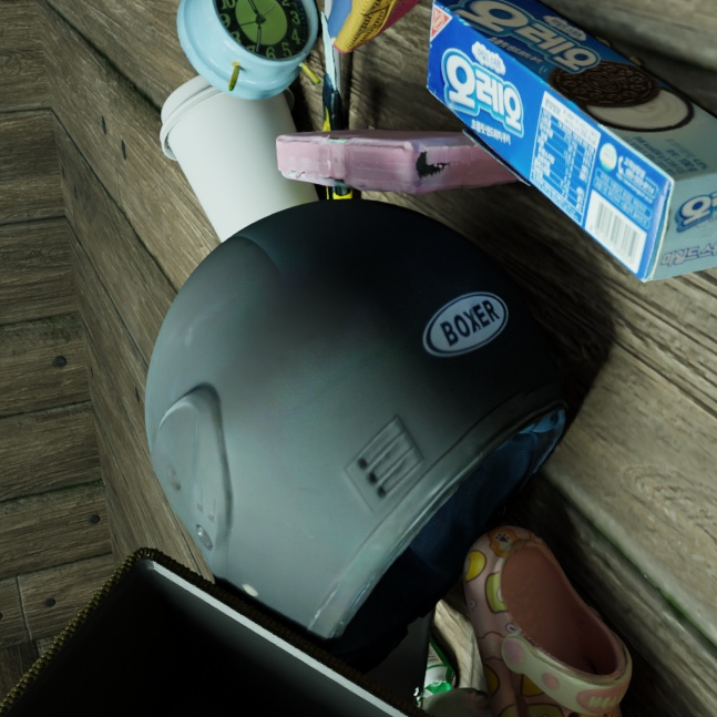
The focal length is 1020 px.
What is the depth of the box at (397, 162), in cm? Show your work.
Edge pixels: (277, 168), (514, 174)
Physical size ≈ 16.1 cm
Size in pixels = √((514 - 277)² + (174 - 168)²) = 237 px
Depth = focal length × physical size / size in pixels = 1020 × 16.1 / 237 = 69.3 cm
